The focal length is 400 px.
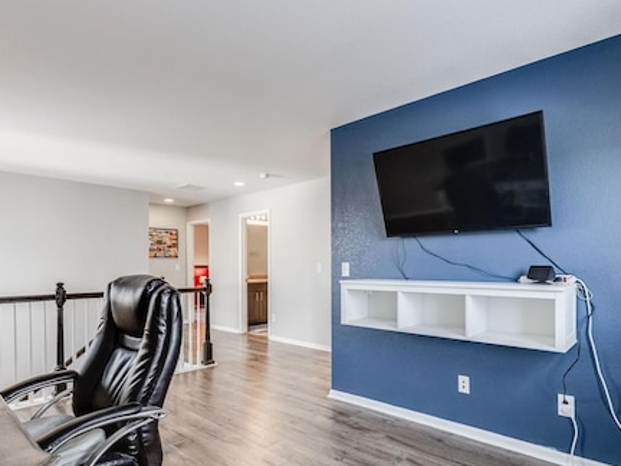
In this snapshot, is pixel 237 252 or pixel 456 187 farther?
pixel 237 252

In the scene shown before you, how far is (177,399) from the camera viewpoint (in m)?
3.56

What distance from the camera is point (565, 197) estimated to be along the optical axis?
2418mm

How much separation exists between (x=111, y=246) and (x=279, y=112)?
13.8 ft

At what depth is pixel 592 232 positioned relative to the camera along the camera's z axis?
2311 mm

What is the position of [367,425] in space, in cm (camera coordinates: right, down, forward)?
(43, 146, 295)

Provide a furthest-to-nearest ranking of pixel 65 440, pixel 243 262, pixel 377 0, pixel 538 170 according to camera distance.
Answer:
1. pixel 243 262
2. pixel 538 170
3. pixel 377 0
4. pixel 65 440

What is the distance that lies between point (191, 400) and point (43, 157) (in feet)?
10.6

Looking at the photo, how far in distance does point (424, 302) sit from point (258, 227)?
604 centimetres

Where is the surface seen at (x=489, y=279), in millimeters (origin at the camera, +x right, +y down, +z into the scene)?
(1197, 319, 2671)

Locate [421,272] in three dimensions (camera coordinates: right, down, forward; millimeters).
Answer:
(849, 309, 3049)

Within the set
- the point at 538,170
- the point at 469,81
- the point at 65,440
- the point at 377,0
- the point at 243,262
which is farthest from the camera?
the point at 243,262

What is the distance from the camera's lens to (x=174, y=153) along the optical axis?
4.45 m

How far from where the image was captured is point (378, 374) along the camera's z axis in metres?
3.25

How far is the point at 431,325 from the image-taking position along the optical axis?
293cm

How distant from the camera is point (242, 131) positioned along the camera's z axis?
3.77 metres

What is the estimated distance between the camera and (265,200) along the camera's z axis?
665 cm

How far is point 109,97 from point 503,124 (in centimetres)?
268

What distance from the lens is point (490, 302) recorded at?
2.66m

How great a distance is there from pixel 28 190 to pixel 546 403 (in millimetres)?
6294

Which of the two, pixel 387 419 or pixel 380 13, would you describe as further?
pixel 387 419

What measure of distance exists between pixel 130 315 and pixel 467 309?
195cm

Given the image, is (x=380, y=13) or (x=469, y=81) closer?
(x=380, y=13)
